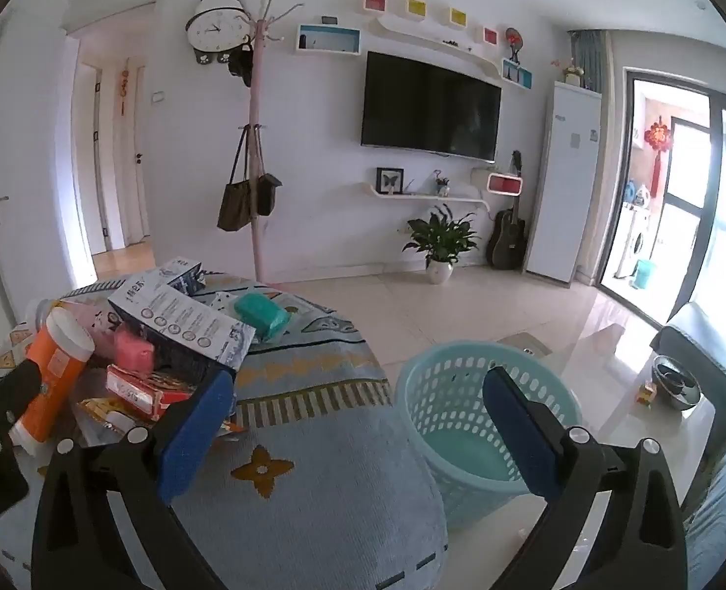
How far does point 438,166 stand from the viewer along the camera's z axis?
192.1 cm

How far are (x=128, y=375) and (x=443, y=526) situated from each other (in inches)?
9.39

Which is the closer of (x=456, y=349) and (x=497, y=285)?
(x=456, y=349)

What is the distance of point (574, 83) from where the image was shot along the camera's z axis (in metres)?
1.525

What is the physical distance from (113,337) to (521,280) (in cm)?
254.2

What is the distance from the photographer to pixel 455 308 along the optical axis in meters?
1.818

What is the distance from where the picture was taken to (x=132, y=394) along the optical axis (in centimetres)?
13.3

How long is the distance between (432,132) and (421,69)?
0.443 metres

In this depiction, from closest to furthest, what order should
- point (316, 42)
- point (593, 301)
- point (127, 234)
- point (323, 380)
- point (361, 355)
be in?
point (323, 380), point (361, 355), point (316, 42), point (593, 301), point (127, 234)

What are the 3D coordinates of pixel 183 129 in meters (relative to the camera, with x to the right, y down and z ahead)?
(-1.001, -0.918, 1.295)

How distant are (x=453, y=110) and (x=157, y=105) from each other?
184.7cm

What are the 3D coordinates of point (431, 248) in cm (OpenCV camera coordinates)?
(45.3, -30.6, 195.6)

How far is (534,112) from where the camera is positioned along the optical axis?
1.908 m

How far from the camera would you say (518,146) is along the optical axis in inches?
80.01

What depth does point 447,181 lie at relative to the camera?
6.432 feet

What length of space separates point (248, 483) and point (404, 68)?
2017mm

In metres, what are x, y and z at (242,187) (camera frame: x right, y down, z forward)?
(-0.593, -0.525, 1.349)

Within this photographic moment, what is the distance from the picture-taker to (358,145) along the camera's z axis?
5.514ft

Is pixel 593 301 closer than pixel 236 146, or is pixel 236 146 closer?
pixel 236 146

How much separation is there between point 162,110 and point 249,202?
2.697 ft

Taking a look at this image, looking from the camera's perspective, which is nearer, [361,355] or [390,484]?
[390,484]

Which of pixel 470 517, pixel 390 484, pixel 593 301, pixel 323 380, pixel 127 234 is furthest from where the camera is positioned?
pixel 127 234

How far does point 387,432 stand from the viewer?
0.722 ft
